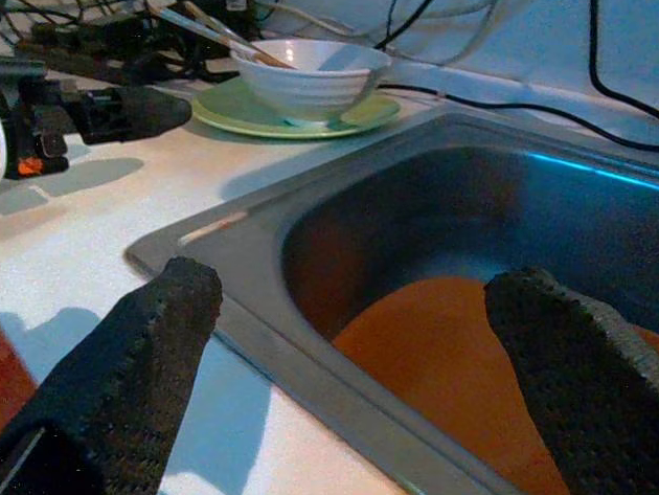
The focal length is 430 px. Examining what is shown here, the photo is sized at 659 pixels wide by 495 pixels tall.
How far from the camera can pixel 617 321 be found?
0.07 meters

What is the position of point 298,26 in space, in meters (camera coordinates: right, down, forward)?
(-0.049, -0.351, 0.662)

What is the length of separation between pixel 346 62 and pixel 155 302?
453 mm

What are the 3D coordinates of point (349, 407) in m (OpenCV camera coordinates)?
(0.008, 0.063, 0.167)

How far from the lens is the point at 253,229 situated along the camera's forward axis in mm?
273

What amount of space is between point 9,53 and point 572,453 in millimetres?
864

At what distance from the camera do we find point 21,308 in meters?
0.21

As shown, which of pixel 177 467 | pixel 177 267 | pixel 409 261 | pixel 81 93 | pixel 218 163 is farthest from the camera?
pixel 409 261

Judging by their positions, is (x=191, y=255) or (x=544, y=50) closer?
(x=191, y=255)

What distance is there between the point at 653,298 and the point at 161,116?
0.46 metres

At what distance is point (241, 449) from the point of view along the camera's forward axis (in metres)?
0.15

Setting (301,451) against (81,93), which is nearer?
(301,451)

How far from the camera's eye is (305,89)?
37.3 cm

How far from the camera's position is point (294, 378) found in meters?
0.18

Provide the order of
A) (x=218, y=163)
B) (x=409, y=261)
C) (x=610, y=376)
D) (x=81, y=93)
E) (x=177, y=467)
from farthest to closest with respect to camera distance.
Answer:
(x=409, y=261)
(x=218, y=163)
(x=81, y=93)
(x=177, y=467)
(x=610, y=376)

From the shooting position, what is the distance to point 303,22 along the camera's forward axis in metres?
0.65

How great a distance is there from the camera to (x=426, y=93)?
1.800ft

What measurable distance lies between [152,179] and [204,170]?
4.1 centimetres

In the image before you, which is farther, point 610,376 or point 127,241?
point 127,241

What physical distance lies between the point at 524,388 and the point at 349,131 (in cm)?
34.2

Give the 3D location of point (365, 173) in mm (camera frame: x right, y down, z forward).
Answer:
(31, -64, 362)

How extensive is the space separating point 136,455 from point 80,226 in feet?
0.81

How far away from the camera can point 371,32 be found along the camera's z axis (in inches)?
22.70
